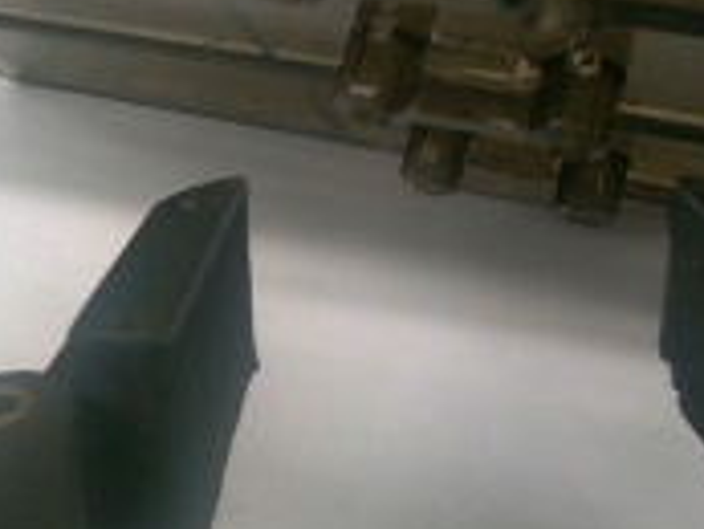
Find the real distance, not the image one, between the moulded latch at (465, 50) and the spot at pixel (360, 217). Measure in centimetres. 8 cm
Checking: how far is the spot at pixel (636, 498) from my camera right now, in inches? 6 in
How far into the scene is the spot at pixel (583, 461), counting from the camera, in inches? 6 in
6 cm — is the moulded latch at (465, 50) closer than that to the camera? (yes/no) no
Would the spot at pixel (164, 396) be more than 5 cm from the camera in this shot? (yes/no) yes
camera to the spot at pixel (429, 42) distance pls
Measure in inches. 4 in
